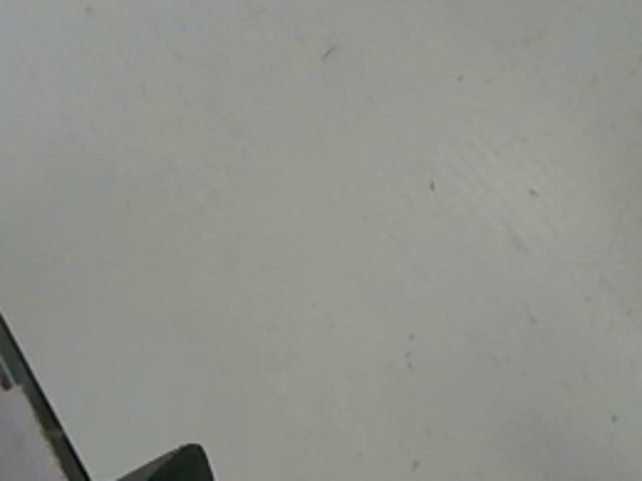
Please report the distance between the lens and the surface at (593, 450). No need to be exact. Depth: 26 centimetres.
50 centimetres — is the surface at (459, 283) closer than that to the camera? yes
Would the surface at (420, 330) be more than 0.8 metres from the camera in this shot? no
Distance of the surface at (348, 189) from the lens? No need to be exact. Roughly 34 centimetres.
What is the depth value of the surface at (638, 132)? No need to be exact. Looks like 27 centimetres.
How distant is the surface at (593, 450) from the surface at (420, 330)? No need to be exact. Straight line: 7 centimetres.
